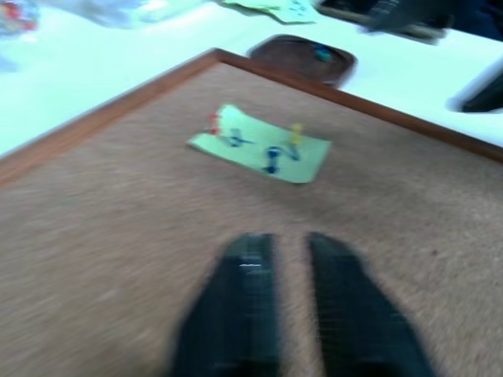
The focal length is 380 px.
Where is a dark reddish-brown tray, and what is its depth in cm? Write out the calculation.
Pixel: (303, 57)
Edge pixels: (258, 45), (350, 73)
Size in pixels = √((350 − 258)² + (73 − 45)²) = 96 px
Physical size ≈ 9.4 cm
Distance = focal length × physical size / size in pixels = 380 × 9.4 / 96 = 37.2 cm
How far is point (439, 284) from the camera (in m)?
0.176
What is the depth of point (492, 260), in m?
0.191
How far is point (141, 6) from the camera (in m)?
0.391
